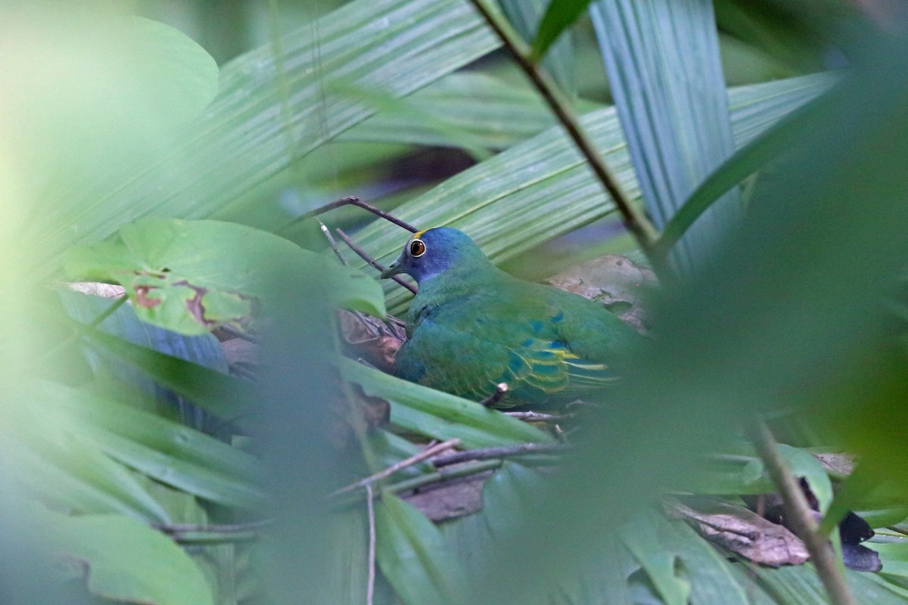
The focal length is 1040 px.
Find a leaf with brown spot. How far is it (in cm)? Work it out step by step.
Location: (213, 273)
Edge pixels: (66, 262), (380, 286)
Span in the image = √((380 − 66)² + (286 − 262)²) = 315 px
Physical span ≈ 14.3 cm
Depth = focal length × physical span / span in the image = 1040 × 14.3 / 315 = 47.2 cm
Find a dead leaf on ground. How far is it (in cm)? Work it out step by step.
Location: (740, 531)
Edge pixels: (666, 501), (807, 558)
Span in the image = √((807 − 666)² + (558 − 501)²) = 152 px
Physical span ≈ 7.4 cm
Depth = focal length × physical span / span in the image = 1040 × 7.4 / 152 = 50.6 cm
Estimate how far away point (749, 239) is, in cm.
27.0
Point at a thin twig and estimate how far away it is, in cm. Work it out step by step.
Location: (350, 203)
Edge pixels: (287, 223), (418, 231)
Span in the image = √((418 − 287)² + (231 − 223)²) = 131 px
Physical span ≈ 8.5 cm
Depth = focal length × physical span / span in the image = 1040 × 8.5 / 131 = 67.5 cm
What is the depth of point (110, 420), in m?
0.45
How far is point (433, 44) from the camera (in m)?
0.75
